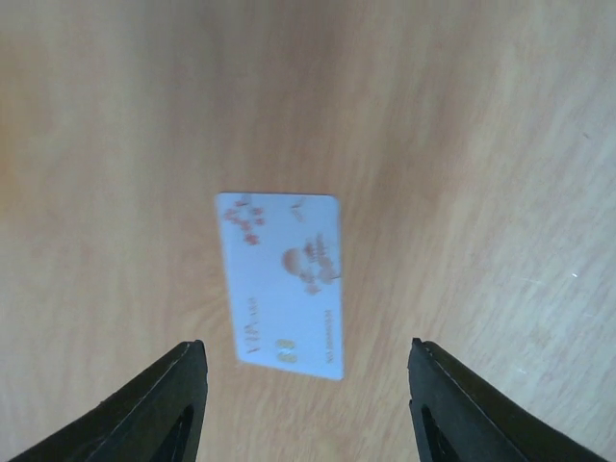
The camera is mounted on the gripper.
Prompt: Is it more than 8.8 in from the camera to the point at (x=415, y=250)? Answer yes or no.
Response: No

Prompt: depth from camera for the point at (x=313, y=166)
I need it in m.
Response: Approximately 0.145 m

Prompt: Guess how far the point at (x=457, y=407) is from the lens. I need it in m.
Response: Approximately 0.066 m

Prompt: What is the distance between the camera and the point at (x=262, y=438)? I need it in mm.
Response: Approximately 200 mm

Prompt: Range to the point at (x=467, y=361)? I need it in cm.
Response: Approximately 14.7 cm

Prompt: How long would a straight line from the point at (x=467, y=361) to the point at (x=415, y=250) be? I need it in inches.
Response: Approximately 1.9 in

